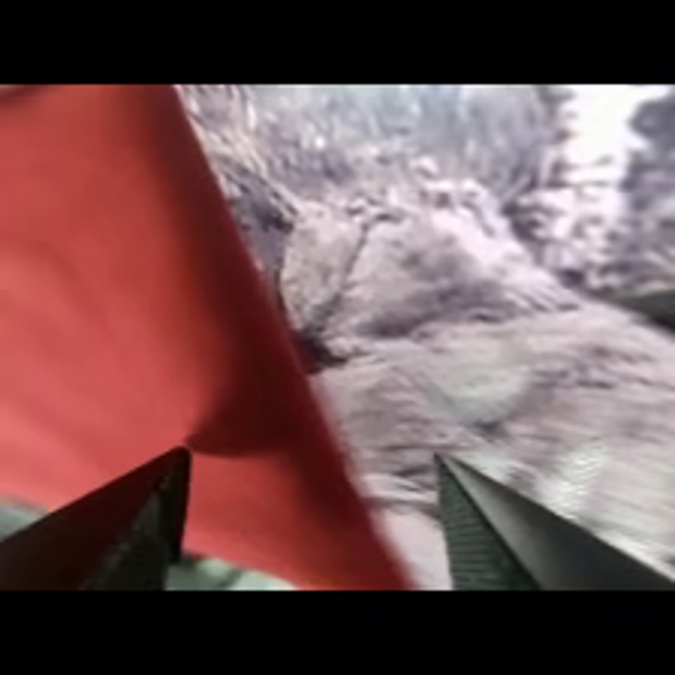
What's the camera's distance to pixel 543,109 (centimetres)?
10 cm
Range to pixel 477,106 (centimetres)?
10 cm
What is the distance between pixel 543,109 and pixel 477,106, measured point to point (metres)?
0.01 m
